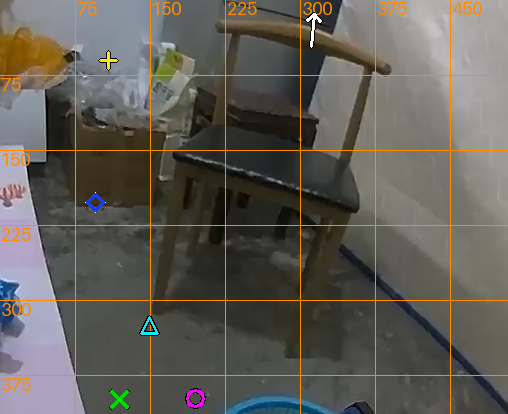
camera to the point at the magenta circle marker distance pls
0.92 m
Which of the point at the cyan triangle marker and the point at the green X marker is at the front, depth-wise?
The point at the green X marker
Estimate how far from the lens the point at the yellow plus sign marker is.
2.17 m
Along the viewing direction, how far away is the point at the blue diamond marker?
1.60 m
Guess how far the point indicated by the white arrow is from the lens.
1.87 m
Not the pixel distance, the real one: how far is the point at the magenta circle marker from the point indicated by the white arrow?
1.55 m
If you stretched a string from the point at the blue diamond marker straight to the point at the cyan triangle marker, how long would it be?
0.66 m
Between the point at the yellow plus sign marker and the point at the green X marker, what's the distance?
1.75 m
